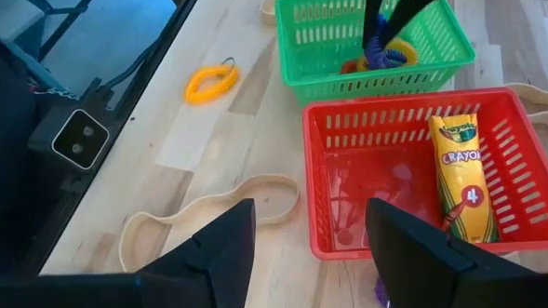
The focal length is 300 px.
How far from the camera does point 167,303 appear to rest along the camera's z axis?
4.2cm

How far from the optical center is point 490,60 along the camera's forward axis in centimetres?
29.1

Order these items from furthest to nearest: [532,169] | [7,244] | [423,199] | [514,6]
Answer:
[7,244] → [514,6] → [423,199] → [532,169]

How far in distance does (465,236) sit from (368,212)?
0.147 metres

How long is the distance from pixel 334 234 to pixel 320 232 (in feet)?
0.144

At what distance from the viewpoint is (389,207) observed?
0.304ft

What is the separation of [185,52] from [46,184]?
1.585ft

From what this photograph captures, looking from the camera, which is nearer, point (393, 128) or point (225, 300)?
point (225, 300)

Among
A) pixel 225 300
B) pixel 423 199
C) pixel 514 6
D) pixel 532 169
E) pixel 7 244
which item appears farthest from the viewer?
pixel 7 244

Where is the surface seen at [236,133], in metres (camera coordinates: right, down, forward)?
(-0.035, -0.020, 0.291)

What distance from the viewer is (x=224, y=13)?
14.95 inches

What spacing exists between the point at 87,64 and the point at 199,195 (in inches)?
70.17

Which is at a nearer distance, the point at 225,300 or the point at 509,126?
the point at 225,300

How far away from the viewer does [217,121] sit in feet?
0.987

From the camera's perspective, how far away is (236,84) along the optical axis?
0.321 meters

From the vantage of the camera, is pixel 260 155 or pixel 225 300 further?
pixel 260 155

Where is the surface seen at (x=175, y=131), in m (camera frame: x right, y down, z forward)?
(-0.097, -0.022, 0.302)

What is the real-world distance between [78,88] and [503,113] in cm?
184.6

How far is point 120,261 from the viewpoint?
23.2 cm

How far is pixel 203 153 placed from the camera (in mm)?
286

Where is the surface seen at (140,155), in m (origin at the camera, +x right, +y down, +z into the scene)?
(-0.127, 0.002, 0.294)

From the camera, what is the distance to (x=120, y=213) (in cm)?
26.7

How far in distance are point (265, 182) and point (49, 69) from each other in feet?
6.426
